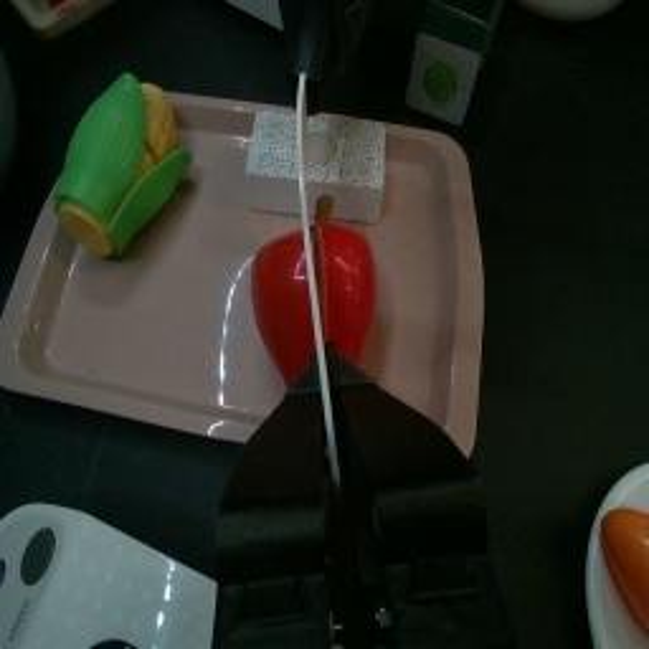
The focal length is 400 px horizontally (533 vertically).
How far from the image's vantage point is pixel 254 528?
0.234 feet

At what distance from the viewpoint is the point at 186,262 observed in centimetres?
21.7

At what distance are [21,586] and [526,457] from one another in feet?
0.670

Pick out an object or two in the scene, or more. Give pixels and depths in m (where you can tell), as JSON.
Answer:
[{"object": "corn cob", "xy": [122, 160], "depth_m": 0.197}, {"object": "pink tray", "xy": [153, 381], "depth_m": 0.195}, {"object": "knife", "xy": [302, 176]}, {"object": "pale square sponge-like block", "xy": [320, 158], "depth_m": 0.216}, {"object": "apple", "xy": [348, 290]}]

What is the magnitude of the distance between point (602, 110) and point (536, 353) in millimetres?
153

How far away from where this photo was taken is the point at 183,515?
0.177 m

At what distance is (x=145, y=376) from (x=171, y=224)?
6.9 centimetres

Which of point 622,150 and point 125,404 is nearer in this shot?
point 125,404

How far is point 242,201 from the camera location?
0.760 feet

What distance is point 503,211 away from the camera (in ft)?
0.764

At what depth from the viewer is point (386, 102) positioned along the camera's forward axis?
265 millimetres

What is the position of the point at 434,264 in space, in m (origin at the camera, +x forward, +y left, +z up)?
(0.217, -0.059, 0.026)

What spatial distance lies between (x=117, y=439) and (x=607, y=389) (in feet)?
0.789

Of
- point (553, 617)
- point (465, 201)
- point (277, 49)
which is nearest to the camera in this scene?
point (553, 617)

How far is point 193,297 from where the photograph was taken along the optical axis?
0.210 m

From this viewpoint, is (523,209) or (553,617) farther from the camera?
(523,209)

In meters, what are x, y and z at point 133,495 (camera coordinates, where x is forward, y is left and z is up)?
(0.179, 0.087, -0.057)

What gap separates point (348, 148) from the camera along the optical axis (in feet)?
0.715
